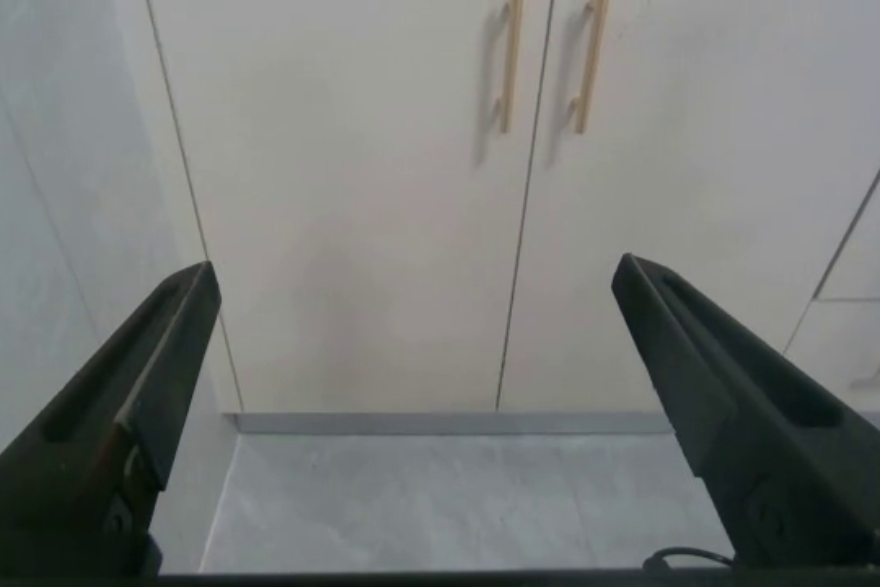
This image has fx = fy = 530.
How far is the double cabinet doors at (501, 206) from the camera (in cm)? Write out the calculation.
Physical size ≈ 79.5 cm
Endpoints: (198, 206), (856, 206)
Apparent size = 856 - 198 = 658 px
Distance from the camera = focal length × physical size / apparent size = 530 × 79.5 / 658 = 64.0 cm
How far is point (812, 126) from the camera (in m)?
0.582
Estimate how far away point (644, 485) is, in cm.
83.5
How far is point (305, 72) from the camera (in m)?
0.550
